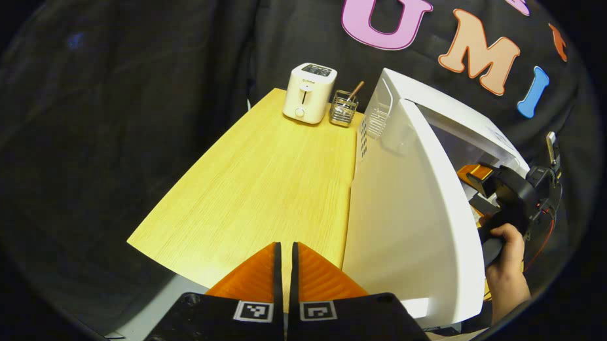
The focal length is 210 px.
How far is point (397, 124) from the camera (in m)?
0.278
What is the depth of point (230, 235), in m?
0.315
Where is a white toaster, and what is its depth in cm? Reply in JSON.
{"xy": [310, 84], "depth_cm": 53.4}
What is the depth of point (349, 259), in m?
0.276
